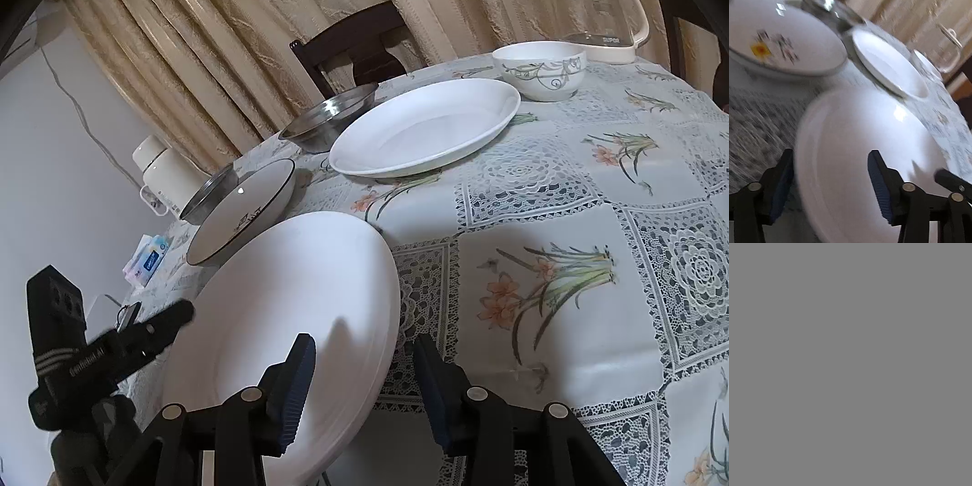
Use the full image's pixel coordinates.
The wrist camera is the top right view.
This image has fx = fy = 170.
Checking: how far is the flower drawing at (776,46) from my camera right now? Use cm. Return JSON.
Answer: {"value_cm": 19.4}
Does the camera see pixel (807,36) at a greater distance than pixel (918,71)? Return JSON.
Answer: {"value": false}
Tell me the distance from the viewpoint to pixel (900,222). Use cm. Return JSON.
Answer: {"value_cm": 7.0}
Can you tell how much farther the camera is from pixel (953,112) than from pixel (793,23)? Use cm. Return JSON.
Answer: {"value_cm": 28.0}
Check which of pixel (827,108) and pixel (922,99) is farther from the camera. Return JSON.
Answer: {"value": "pixel (922,99)"}
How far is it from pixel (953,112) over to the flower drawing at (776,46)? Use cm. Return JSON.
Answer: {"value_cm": 54.6}
